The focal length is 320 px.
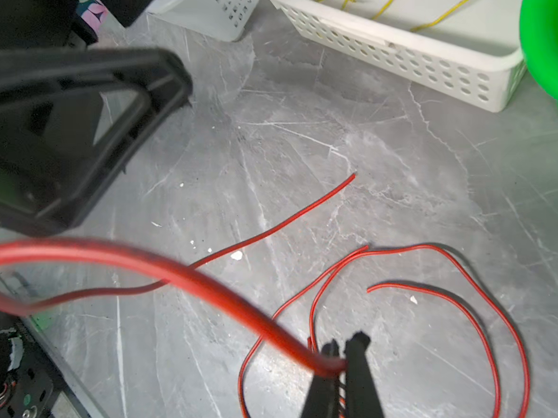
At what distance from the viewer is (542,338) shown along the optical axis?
0.633 feet

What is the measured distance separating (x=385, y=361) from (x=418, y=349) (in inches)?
1.05

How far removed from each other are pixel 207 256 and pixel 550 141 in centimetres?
32.7

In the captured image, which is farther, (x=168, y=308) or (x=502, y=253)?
(x=168, y=308)

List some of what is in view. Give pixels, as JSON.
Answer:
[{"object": "red cable", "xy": [178, 271]}]

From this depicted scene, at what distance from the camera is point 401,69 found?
26.3 centimetres

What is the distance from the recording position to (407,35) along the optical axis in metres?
0.205

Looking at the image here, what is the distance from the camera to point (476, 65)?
17.6 centimetres

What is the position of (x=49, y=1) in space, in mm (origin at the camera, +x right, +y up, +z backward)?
(-102, 89, -157)

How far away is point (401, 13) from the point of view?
0.969ft

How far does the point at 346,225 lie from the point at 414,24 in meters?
0.197

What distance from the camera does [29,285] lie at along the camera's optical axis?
1.663ft

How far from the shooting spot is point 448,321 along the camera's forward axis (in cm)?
22.4

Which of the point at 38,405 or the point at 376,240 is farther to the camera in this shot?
the point at 38,405

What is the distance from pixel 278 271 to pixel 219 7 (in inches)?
10.81

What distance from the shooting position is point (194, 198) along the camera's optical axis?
0.388 meters

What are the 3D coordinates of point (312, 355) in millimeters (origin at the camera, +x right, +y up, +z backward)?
(9, -34, -82)

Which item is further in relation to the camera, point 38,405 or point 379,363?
point 38,405
